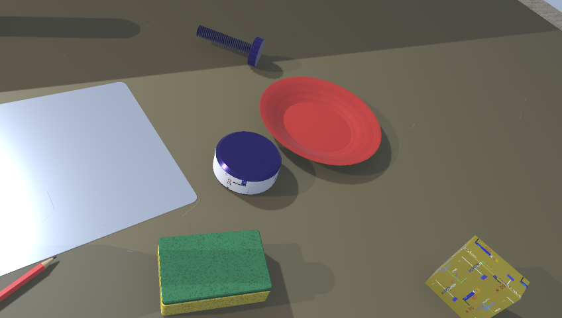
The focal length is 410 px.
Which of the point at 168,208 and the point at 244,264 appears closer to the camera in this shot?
the point at 244,264

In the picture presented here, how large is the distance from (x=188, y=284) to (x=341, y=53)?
56.6 centimetres

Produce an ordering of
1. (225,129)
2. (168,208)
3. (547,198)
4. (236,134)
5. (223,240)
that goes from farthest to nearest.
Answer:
(547,198)
(225,129)
(236,134)
(168,208)
(223,240)

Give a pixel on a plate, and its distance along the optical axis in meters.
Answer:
(320,120), 0.646 meters

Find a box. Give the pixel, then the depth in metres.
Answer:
(477, 281), 0.441 metres

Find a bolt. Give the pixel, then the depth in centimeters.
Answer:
(234, 44), 68.4 centimeters

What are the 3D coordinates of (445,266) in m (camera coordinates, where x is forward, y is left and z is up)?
(0.464, -0.185, -0.121)

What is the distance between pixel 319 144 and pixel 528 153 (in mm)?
407

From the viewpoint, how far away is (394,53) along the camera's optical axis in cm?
86.1

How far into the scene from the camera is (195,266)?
0.40 m

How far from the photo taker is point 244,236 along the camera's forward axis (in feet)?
1.44

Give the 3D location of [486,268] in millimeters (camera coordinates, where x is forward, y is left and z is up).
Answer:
(427, -213, -114)

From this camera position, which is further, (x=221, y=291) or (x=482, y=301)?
(x=482, y=301)

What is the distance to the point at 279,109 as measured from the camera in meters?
0.63

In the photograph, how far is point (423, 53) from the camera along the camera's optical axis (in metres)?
0.89

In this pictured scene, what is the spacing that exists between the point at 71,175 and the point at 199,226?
0.16 metres

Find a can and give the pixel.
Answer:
[246,162]

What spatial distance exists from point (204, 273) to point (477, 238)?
0.967 ft

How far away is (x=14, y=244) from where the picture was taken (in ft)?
1.33

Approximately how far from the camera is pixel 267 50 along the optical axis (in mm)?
748

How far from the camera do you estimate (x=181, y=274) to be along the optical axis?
0.40 meters
